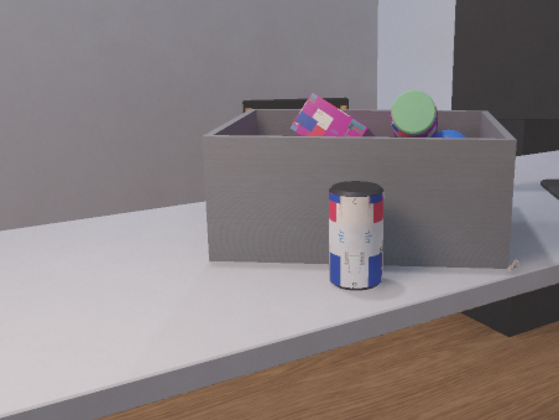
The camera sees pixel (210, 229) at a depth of 0.925 metres.
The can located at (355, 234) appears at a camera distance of 0.792 metres.
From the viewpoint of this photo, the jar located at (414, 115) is 0.943 metres away.
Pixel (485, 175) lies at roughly 0.841 metres from the camera.
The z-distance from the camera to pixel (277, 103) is 2.681 metres.
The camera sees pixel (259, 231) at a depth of 0.913 metres.
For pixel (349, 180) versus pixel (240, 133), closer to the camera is pixel (349, 180).
